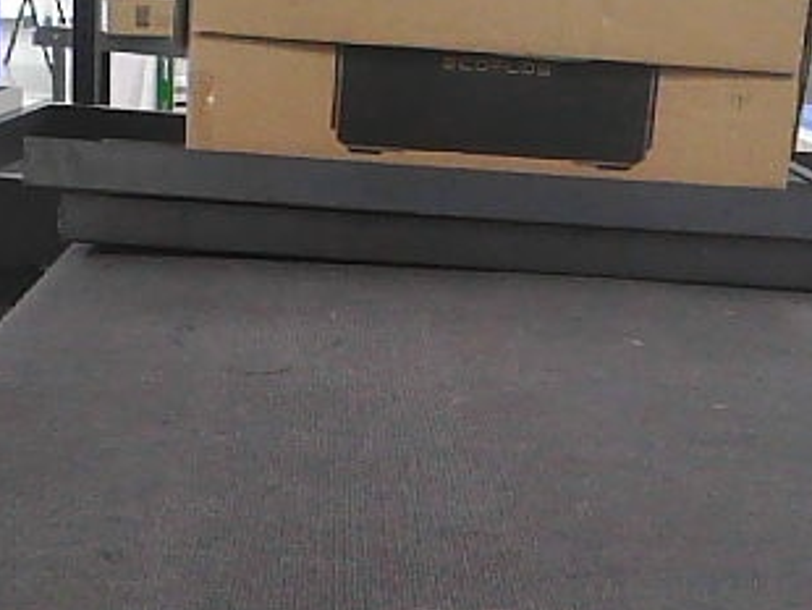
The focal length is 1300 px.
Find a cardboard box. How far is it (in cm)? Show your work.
Pixel: (394, 17)
Opposite edges: (191, 1), (803, 43)
Apparent size = √((803 - 191)² + (43 - 1)²) = 613 px
True size ≈ 43.8 cm
Distance = focal length × true size / apparent size = 1300 × 43.8 / 613 = 92.9 cm
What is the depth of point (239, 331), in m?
0.79
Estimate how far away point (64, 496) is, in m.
0.55
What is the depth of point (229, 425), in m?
0.64
